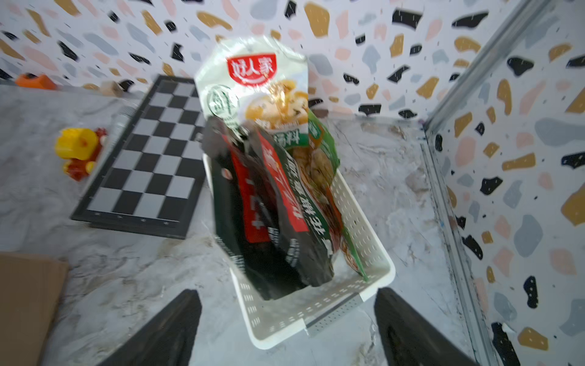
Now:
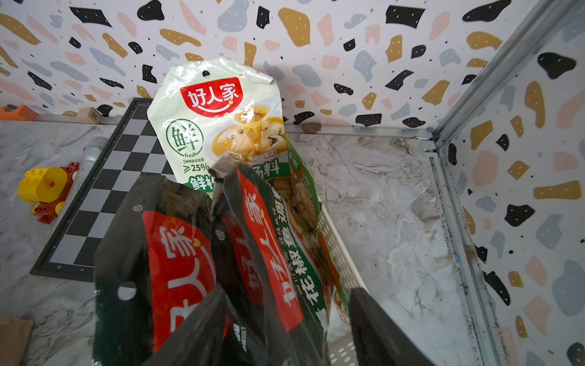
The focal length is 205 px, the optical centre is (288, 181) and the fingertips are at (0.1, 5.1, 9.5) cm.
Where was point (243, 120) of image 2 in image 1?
[274, 91]
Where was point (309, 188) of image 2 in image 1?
[327, 150]
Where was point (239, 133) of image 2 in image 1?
[269, 103]
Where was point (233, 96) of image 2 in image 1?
[269, 70]
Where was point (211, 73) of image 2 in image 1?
[254, 47]
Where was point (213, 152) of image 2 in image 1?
[246, 117]
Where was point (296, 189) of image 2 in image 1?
[312, 156]
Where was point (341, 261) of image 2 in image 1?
[350, 215]
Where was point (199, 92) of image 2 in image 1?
[241, 63]
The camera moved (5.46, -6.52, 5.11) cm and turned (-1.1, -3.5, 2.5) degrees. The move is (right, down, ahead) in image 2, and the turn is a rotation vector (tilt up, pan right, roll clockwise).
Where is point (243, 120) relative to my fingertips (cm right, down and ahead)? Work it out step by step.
In image 1: (274, 91)
Lens distortion: small
Corrected for the turn = (274, 91) rotated by (1.1, 3.5, -2.5) degrees = (282, 87)
Shift in x = 282 − 243 = 39 px
Pixels from centre = 282 − 288 = -6 px
Depth = (focal length × move right − pixels from centre × move ahead) ÷ shift = (205 × 5.46 − (-6) × 5.11) ÷ 39 = (1119.3 − (-30.66)) ÷ 39 = 1149.96 ÷ 39 = 29.5 cm
Right of the camera ≈ -6.4 cm
Down from the camera ≈ -8.2 cm
Offset = (right, down, depth) − fingertips = (-6.4, -8.2, 29.5) − (0.1, 5.1, 9.5) = (-6.5, -13.3, 20.0) cm
Between the fingers? no
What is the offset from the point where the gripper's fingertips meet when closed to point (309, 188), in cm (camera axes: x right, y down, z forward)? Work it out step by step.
In image 1: (327, 150)
Lens distortion: small, but non-square pixels can throw off triangulation
Estimated depth ≈ 27.1 cm
Right of the camera = (x − centre x) × depth ÷ focal length = (309 − 288) × 27.1 ÷ 205 = 2.8 cm
Down from the camera = (y − centre y) × depth ÷ focal length = (188 − 181) × 27.1 ÷ 205 = 0.9 cm
Offset = (right, down, depth) − fingertips = (2.8, 0.9, 27.1) − (0.1, 5.1, 9.5) = (2.7, -4.2, 17.6) cm
Between the fingers? no
